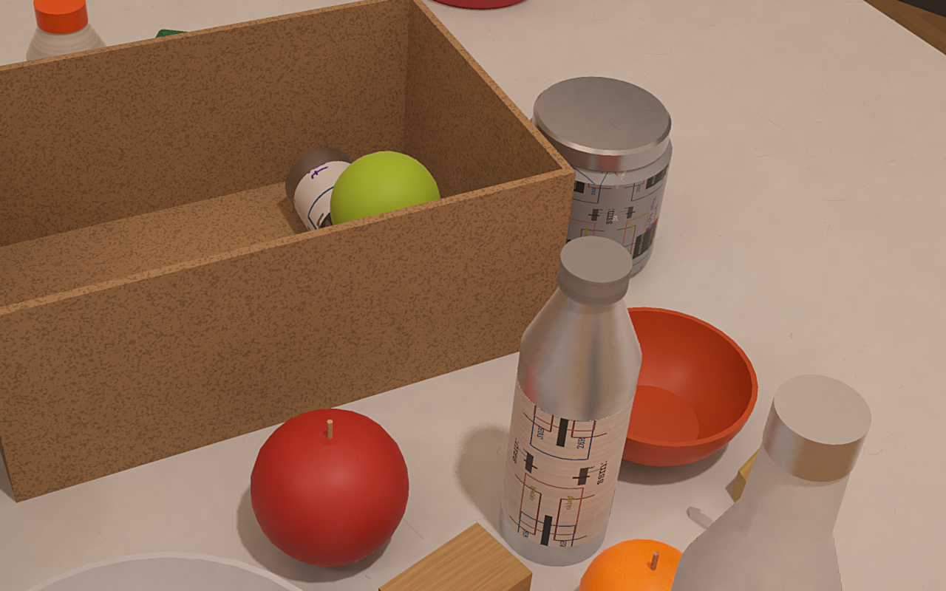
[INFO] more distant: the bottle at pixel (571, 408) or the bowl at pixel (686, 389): bowl
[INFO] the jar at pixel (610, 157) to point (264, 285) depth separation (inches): 4.1
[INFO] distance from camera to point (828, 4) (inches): 43.2
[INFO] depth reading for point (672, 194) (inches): 34.8
